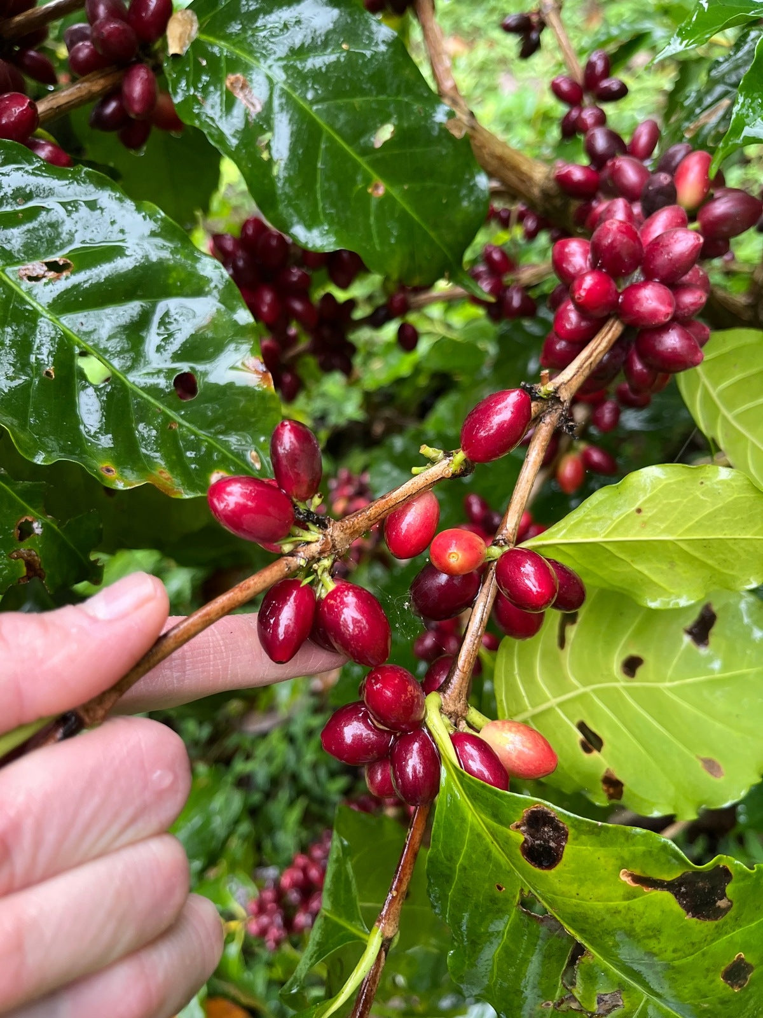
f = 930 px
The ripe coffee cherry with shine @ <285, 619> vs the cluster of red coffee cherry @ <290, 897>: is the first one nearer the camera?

Yes.

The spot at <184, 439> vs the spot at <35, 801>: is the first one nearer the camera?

No.

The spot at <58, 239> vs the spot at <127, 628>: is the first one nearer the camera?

No.

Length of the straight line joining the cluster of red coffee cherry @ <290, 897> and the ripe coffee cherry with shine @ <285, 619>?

33.5 centimeters.

